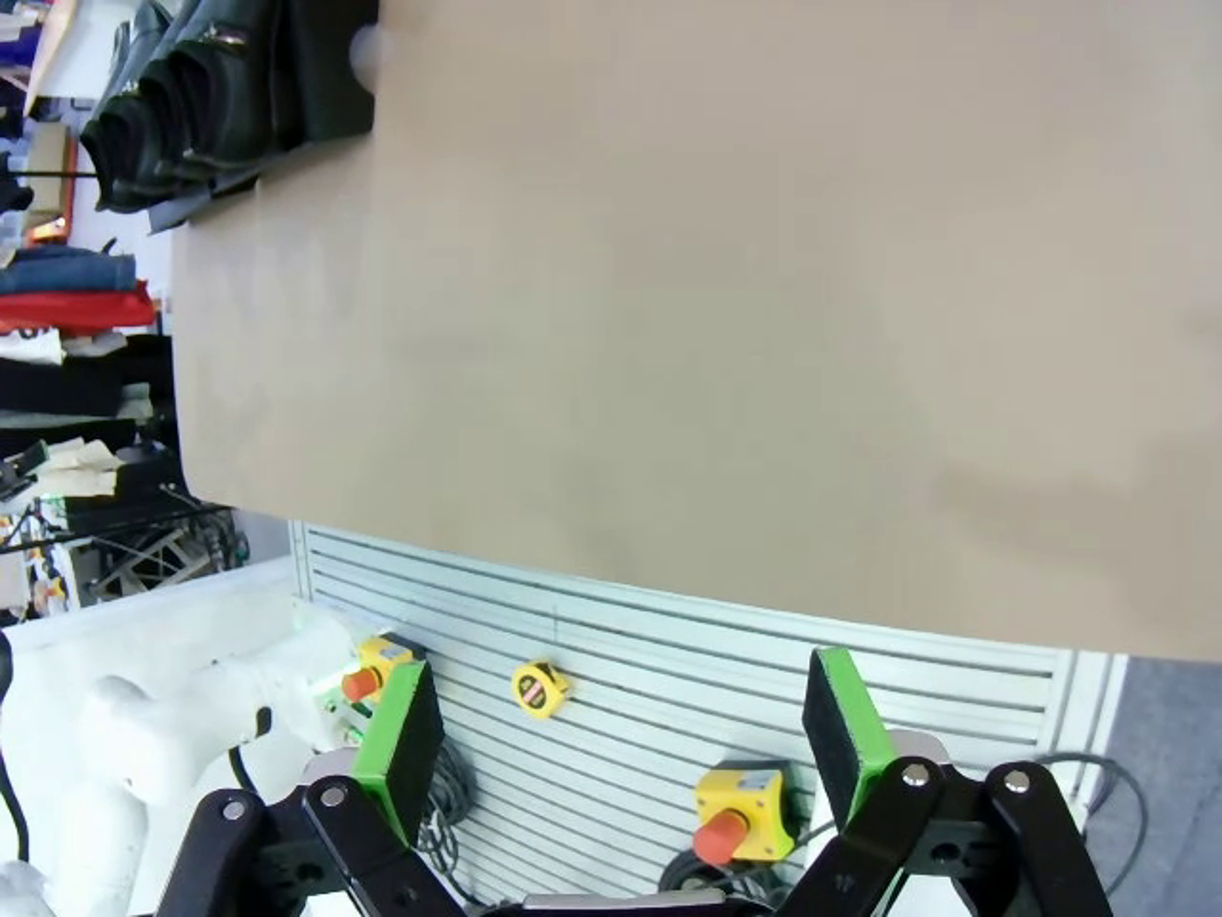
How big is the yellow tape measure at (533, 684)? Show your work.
Physical span ≈ 6.0 cm
Edge pixels: (518, 669), (558, 708)
Span in the image = √((558 - 518)² + (708 - 669)²) = 56 px
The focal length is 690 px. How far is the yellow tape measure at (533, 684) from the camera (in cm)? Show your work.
Depth = focal length · physical span / span in the image = 690 · 6.0 / 56 = 73.9 cm
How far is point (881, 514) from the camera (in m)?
0.370
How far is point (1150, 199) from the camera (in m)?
0.256
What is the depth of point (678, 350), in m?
0.425
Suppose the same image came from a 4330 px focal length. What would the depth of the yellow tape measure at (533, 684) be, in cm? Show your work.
Depth = focal length · physical span / span in the image = 4330 · 6.0 / 56 = 463.9 cm
